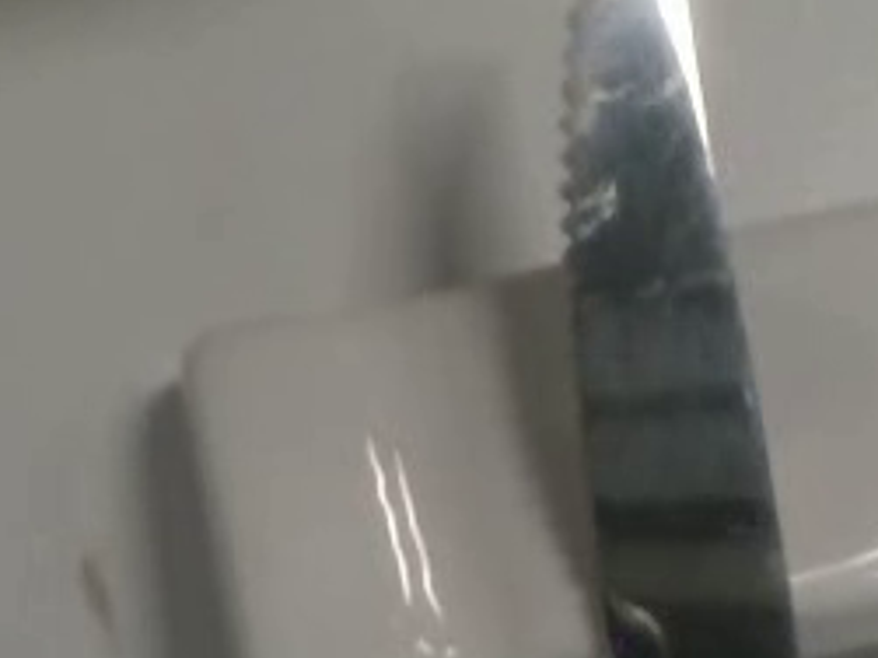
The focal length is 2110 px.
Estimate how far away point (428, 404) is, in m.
0.203
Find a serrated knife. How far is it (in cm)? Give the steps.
Location: (690, 635)
Endpoints: (603, 582), (780, 554)
Apparent size = √((780 − 603)² + (582 − 554)²) = 179 px
Physical size ≈ 1.6 cm
Distance = focal length × physical size / apparent size = 2110 × 1.6 / 179 = 18.9 cm
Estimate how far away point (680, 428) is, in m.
0.195
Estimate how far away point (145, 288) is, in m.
0.224
